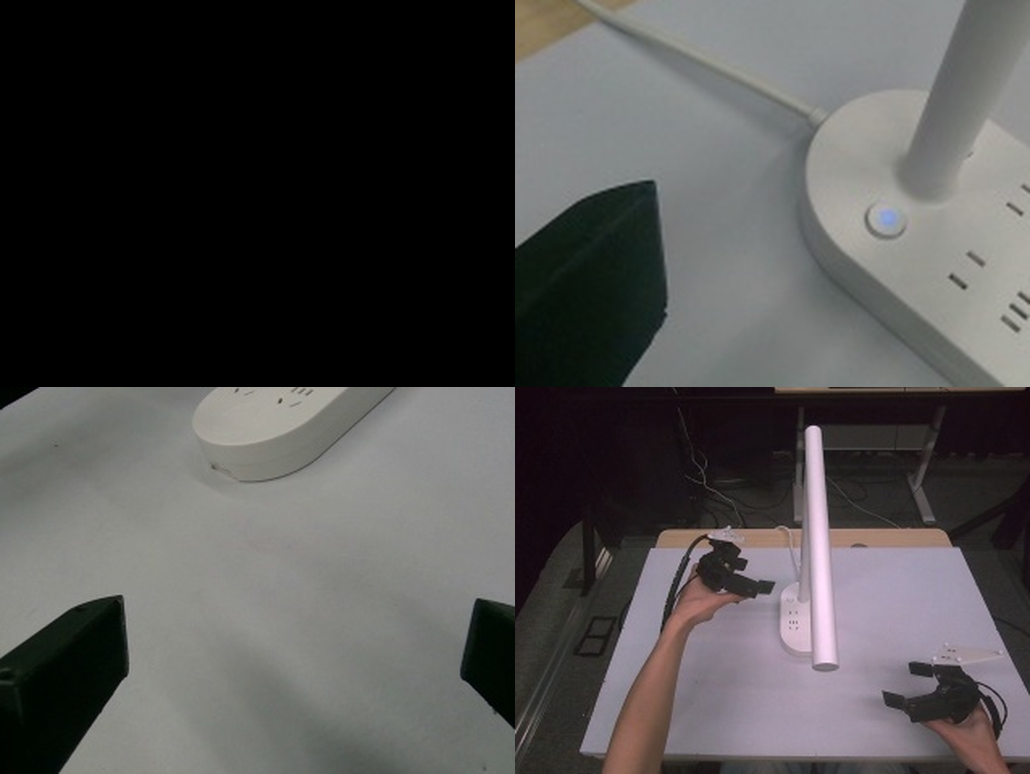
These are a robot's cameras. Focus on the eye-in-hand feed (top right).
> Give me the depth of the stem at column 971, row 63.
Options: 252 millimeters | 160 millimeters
160 millimeters
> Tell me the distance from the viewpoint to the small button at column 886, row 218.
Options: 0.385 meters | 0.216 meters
0.216 meters
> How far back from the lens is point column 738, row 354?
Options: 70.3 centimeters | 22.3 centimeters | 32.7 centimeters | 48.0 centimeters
22.3 centimeters
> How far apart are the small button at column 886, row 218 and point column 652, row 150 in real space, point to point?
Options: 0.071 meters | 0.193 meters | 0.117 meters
0.117 meters
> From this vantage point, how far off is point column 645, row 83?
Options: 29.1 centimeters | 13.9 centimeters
29.1 centimeters
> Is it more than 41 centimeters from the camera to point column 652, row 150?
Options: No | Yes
No
